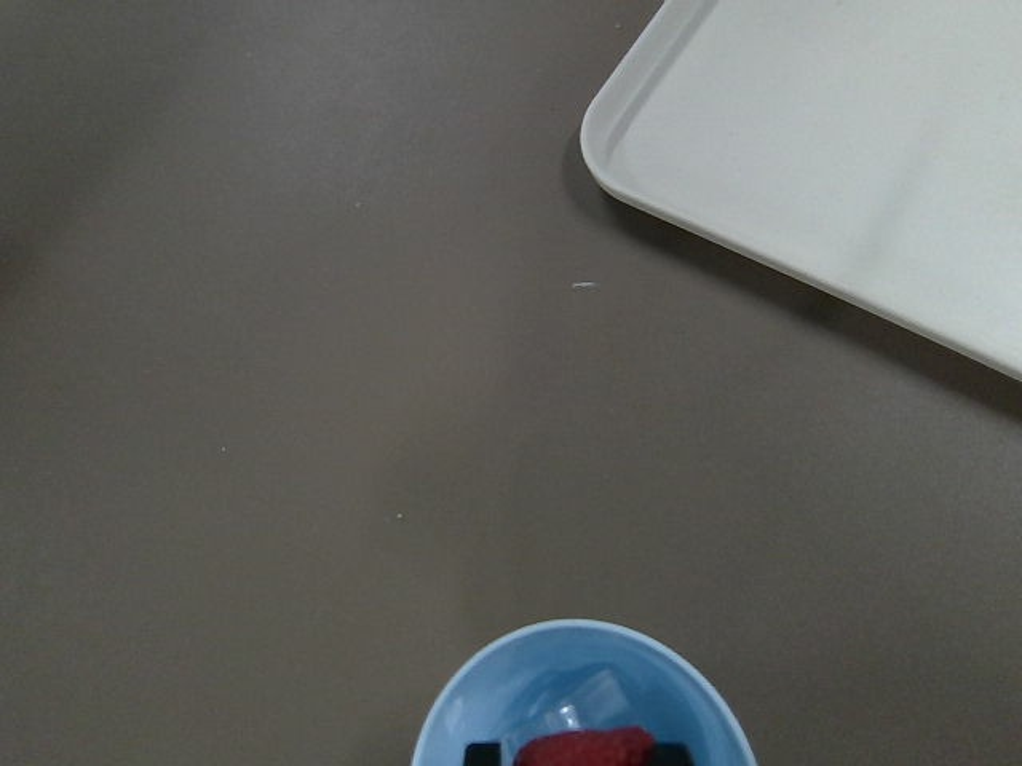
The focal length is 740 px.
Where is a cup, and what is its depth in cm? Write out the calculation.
Position in the image: (481, 691)
Opposite edges: (441, 692), (717, 692)
Span in the image = 717 - 441 = 276 px
Physical span ≈ 6.3 cm
Depth = focal length · physical span / span in the image = 740 · 6.3 / 276 = 16.9 cm
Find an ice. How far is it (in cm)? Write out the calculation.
Position in the image: (577, 701)
Opposite edges: (512, 724), (624, 687)
Span in the image = √((624 - 512)² + (724 - 687)²) = 118 px
Physical span ≈ 3.3 cm
Depth = focal length · physical span / span in the image = 740 · 3.3 / 118 = 20.7 cm
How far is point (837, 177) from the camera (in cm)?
28.8
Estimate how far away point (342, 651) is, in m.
0.262
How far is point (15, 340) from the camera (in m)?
0.341
